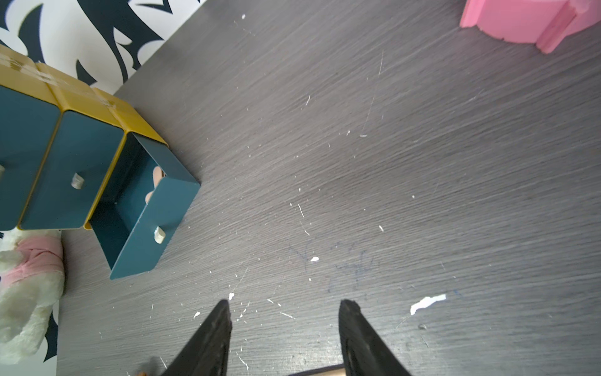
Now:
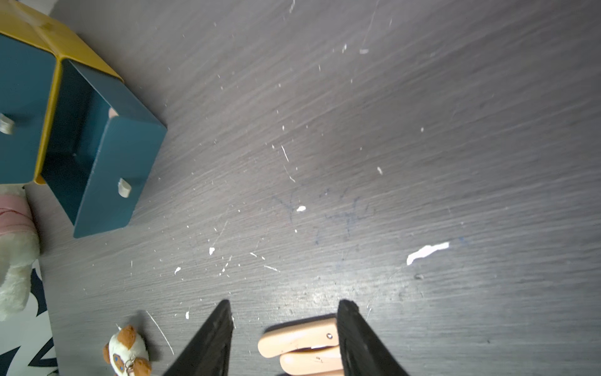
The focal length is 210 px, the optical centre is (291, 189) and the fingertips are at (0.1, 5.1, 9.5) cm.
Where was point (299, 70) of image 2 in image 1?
[313, 146]
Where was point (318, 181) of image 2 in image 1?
[329, 235]
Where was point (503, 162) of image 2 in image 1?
[481, 225]
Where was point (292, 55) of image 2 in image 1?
[307, 135]
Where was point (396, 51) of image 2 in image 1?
[388, 137]
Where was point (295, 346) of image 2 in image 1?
out of view
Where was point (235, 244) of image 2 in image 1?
[253, 291]
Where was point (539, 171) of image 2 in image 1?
[511, 234]
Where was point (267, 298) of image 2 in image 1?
[282, 346]
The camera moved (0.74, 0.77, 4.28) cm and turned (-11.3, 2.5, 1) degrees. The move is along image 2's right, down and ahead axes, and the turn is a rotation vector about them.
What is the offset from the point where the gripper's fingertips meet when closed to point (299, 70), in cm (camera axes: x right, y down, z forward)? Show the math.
In image 1: (313, 146)
Lens distortion: small, but non-square pixels can throw off triangulation
Depth by eye ≈ 20.9 cm
Right of the camera ≈ 0.8 cm
Down from the camera ≈ -11.0 cm
From the fingertips = (right, down, depth) - fingertips = (0.8, -11.0, 20.9) - (0.1, 5.1, 9.5) = (0.7, -16.1, 11.4) cm
Between the fingers? no
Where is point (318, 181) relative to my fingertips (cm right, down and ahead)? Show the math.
In image 1: (329, 235)
Lens distortion: small, but non-square pixels can throw off triangulation
Depth by eye ≈ 20.8 cm
Right of the camera = (x - centre x) · depth / focal length = (318 - 291) · 20.8 / 210 = 2.7 cm
Down from the camera = (y - centre y) · depth / focal length = (181 - 189) · 20.8 / 210 = -0.8 cm
From the fingertips = (right, down, depth) - fingertips = (2.7, -0.8, 20.8) - (0.1, 5.1, 9.5) = (2.6, -5.9, 11.3) cm
Between the fingers? no
